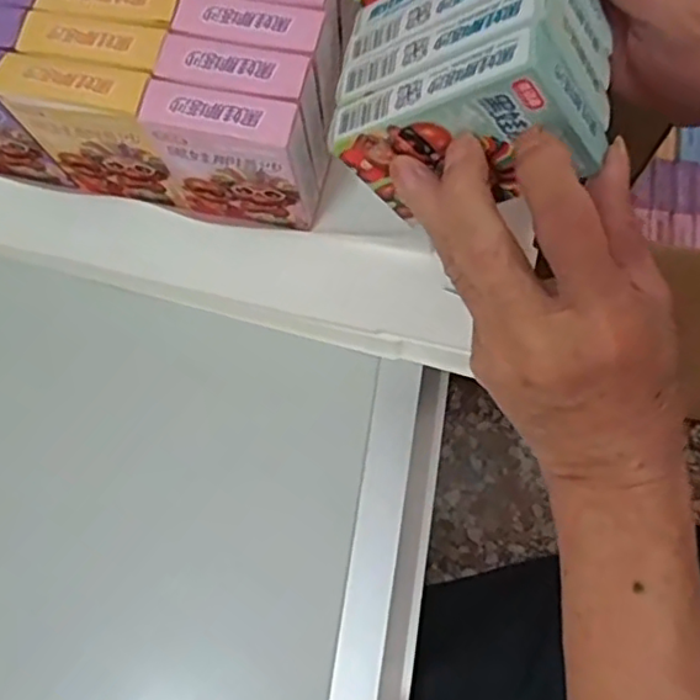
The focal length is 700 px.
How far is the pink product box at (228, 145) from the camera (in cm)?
33.2
